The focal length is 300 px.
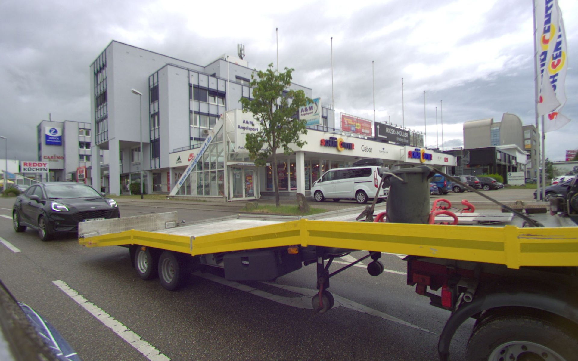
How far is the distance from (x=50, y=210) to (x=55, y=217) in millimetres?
212

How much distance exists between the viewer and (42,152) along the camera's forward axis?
230 feet

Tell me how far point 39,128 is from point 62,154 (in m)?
8.75

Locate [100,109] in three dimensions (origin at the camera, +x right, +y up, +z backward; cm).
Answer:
(-2247, 827, -3670)

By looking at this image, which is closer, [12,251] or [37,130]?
[12,251]

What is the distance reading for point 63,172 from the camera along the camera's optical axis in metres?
72.0

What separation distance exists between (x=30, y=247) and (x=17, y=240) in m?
1.29

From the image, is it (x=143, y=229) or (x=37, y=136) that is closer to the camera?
(x=143, y=229)

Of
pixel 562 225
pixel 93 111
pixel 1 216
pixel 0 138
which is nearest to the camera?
pixel 562 225

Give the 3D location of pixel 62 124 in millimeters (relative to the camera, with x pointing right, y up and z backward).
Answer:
(-53051, 12806, -71710)

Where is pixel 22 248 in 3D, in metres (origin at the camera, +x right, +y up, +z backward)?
(-6.11, -1.56, -7.00)

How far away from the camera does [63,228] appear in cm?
753

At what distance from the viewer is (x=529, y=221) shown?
6.74 ft

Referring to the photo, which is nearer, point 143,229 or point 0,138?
point 143,229

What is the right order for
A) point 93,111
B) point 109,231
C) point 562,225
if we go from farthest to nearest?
1. point 93,111
2. point 109,231
3. point 562,225

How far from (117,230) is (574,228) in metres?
7.13

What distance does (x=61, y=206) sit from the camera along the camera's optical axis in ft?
25.1

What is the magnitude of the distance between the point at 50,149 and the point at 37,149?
9.76m

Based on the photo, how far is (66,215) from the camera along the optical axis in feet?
25.0

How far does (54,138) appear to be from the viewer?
7019 cm

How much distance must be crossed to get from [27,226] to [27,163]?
55910 millimetres

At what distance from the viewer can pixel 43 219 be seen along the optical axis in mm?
7602

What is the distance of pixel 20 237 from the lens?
27.3ft
